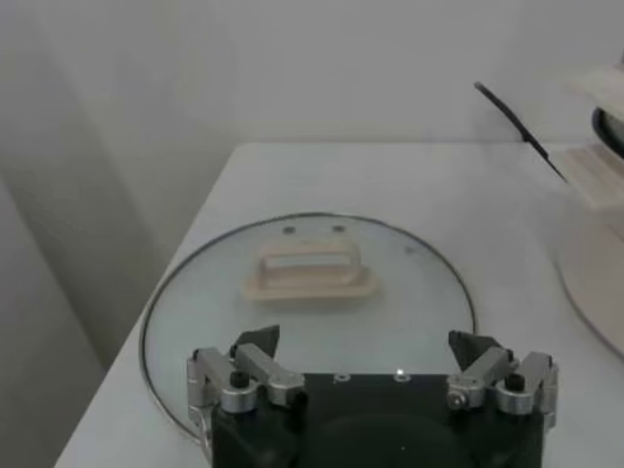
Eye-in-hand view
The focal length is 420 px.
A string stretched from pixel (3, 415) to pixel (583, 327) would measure 71.7 cm.
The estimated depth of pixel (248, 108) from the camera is 62.7 cm.
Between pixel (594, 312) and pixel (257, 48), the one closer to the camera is pixel (594, 312).
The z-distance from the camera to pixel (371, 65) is 58.2 cm.
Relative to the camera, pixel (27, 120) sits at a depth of 65.3 cm.
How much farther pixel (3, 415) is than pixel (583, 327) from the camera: 25.6 cm.
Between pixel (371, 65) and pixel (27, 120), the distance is 51.8 cm.
